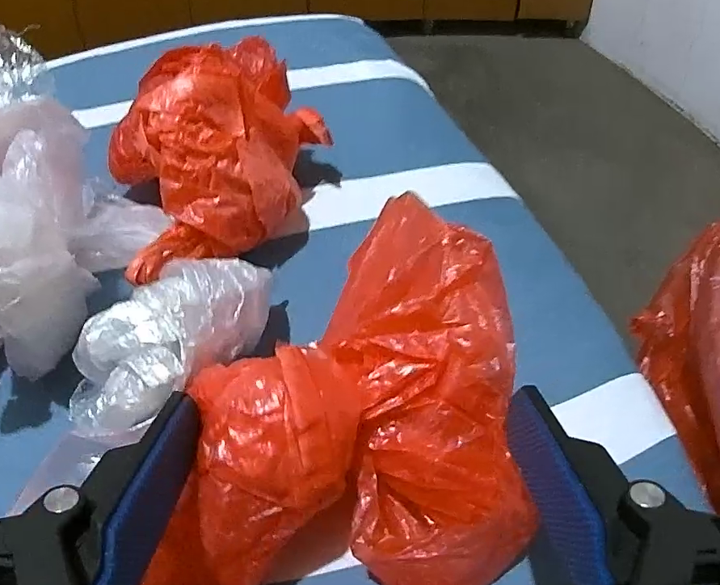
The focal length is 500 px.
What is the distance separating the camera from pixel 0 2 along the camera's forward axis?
104.2 cm

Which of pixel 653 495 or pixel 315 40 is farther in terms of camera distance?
pixel 315 40

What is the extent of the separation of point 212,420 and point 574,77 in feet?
5.73

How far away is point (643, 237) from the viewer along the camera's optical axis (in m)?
0.96

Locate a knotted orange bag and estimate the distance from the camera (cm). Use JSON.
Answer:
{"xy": [357, 414], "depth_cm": 11.2}

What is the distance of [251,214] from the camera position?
0.567 ft

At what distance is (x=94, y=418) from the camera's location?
0.12m

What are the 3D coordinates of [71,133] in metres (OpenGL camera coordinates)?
(-0.116, 0.062, -0.168)

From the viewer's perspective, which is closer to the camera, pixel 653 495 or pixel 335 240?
pixel 653 495

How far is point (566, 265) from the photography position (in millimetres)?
197

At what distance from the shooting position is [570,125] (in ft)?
4.11

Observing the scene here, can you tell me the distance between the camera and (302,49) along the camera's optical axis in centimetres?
33.1

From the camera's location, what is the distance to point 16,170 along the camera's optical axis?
0.13 metres

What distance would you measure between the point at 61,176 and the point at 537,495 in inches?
6.74

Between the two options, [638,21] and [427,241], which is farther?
[638,21]

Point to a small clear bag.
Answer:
(163, 333)

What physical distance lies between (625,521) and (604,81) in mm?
1811

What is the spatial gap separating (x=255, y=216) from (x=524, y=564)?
0.471 ft

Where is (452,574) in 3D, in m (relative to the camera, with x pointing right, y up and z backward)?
(0.022, -0.067, -0.103)
